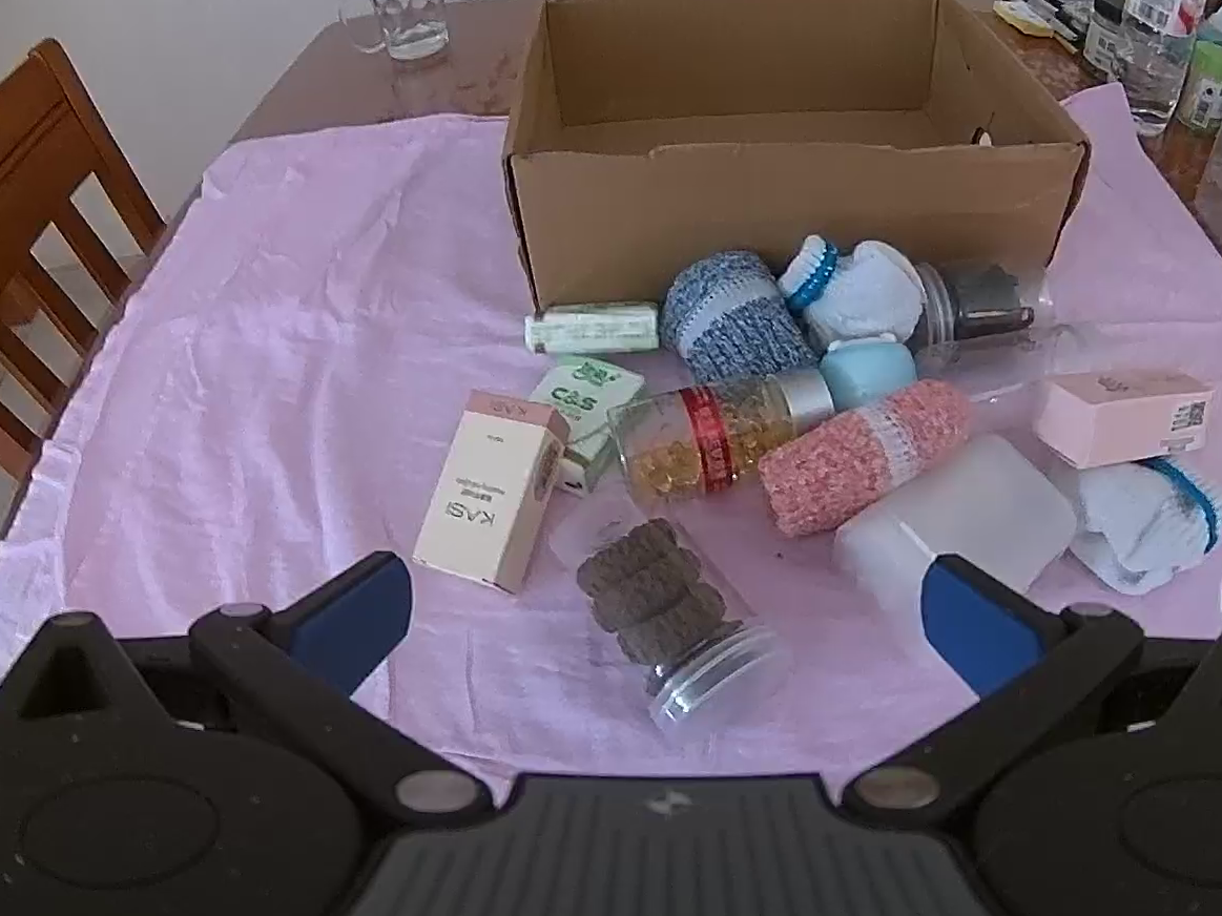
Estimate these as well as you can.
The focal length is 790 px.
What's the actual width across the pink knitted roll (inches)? 1.4 in
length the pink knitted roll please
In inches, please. 3.4 in
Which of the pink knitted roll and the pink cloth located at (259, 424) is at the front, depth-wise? the pink knitted roll
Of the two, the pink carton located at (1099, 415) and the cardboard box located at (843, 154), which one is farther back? the cardboard box
